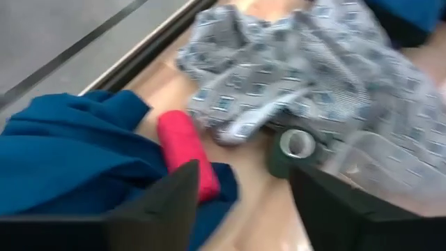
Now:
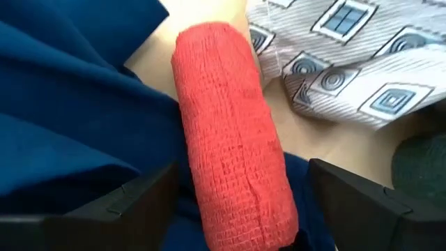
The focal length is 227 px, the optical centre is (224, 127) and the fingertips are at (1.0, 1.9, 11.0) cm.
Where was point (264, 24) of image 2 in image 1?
[194, 108]
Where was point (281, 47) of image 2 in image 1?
[203, 116]
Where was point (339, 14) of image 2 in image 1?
[223, 101]
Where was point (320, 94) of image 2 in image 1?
[222, 133]
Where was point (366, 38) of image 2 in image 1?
[233, 108]
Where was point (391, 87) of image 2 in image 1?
[244, 125]
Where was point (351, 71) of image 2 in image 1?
[232, 122]
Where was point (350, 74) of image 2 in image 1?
[231, 123]
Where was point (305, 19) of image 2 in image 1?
[210, 105]
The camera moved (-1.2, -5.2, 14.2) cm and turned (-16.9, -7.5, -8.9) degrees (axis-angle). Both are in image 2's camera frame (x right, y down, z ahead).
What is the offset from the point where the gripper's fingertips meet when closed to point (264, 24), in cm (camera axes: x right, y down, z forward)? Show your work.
In image 1: (194, 108)
Lens distortion: small
Corrected for the turn = (194, 108) rotated by (16.9, 7.5, 8.9) degrees = (232, 35)
Shift in x = 232 - 264 = -32 px
Pixels from centre = 232 - 224 = 8 px
Depth = (focal length * move right - pixels from centre * move ahead) / shift = (227 * (-1.2) - 8 * 14.2) / (-32) = (-272.4 - 113.6) / (-32) = -386 / (-32) = 12.1 cm
Right of the camera = (x - centre x) * depth / focal length = (264 - 224) * 12.1 / 227 = 2.1 cm
Down from the camera = (y - centre y) * depth / focal length = (24 - 127) * 12.1 / 227 = -5.5 cm
From the fingertips = (right, down, depth) - fingertips = (2.1, -5.5, 12.1) - (1.0, 1.9, 11.0) = (1.1, -7.4, 1.1) cm
If I closed now, would that point be between the fingertips? no
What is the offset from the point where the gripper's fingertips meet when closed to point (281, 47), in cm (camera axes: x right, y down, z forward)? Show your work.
In image 1: (203, 116)
Lens distortion: small
Corrected for the turn = (203, 116) rotated by (16.9, 7.5, 8.9) degrees = (240, 45)
Shift in x = 240 - 281 = -41 px
Pixels from centre = 240 - 224 = 16 px
Depth = (focal length * move right - pixels from centre * move ahead) / shift = (227 * (-1.2) - 16 * 14.2) / (-41) = (-272.4 - 227.2) / (-41) = -499.6 / (-41) = 12.2 cm
Right of the camera = (x - centre x) * depth / focal length = (281 - 224) * 12.2 / 227 = 3.1 cm
Down from the camera = (y - centre y) * depth / focal length = (47 - 127) * 12.2 / 227 = -4.3 cm
From the fingertips = (right, down, depth) - fingertips = (3.1, -4.3, 12.2) - (1.0, 1.9, 11.0) = (2.1, -6.2, 1.2) cm
If I closed now, would that point be between the fingertips? no
